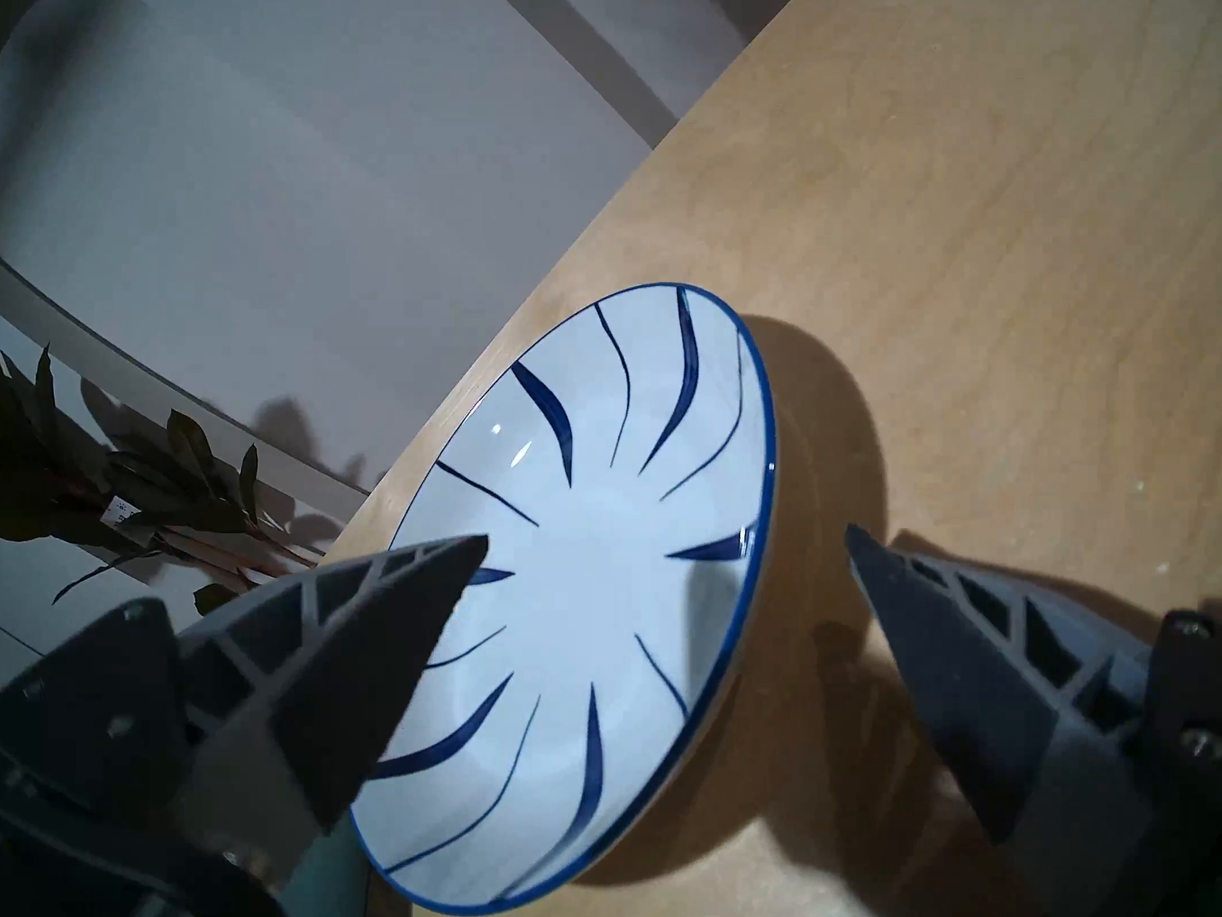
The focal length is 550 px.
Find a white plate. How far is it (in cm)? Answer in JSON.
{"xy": [615, 463], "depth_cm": 21.2}
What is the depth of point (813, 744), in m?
0.115
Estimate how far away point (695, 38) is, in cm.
148.2
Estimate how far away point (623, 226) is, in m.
0.366
